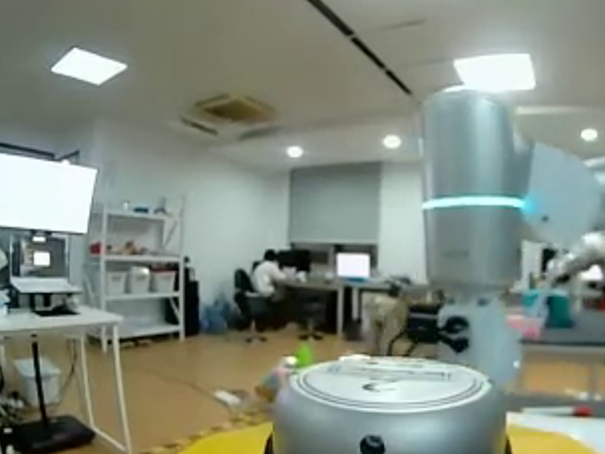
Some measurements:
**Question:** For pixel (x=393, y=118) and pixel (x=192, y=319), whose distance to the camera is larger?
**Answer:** pixel (x=192, y=319)

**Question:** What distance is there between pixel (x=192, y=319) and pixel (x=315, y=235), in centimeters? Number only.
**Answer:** 208

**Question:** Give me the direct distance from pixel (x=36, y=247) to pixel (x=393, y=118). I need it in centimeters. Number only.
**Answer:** 358

